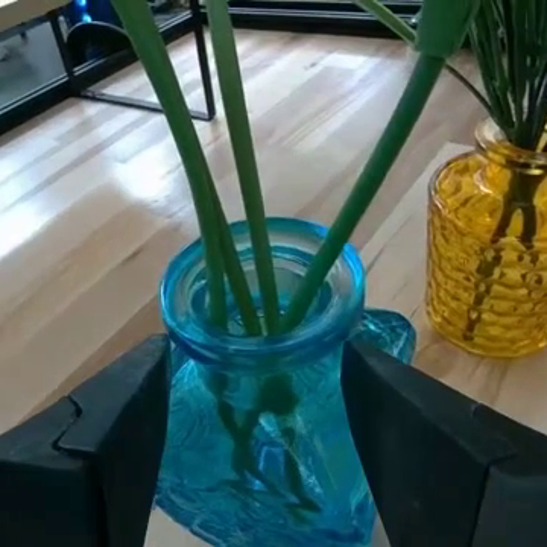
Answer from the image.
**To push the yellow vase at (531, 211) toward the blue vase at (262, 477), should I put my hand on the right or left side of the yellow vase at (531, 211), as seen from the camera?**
right

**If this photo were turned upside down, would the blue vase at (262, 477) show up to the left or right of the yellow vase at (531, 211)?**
right

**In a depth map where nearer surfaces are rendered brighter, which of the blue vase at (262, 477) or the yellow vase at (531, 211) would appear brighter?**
the blue vase

